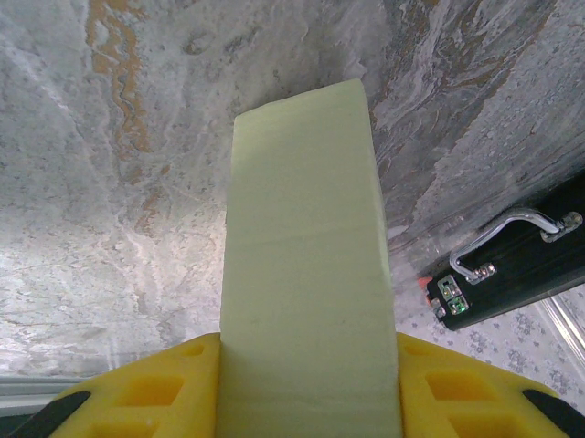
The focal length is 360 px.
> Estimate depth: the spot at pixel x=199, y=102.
10.0 cm, roughly.
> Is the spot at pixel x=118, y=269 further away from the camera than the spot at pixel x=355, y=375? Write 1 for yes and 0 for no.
1
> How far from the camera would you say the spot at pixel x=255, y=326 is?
Depth: 8.0 cm.
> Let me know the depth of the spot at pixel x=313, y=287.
Depth: 7.9 cm.
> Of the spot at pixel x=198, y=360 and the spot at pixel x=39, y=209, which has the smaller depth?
Looks like the spot at pixel x=198, y=360.
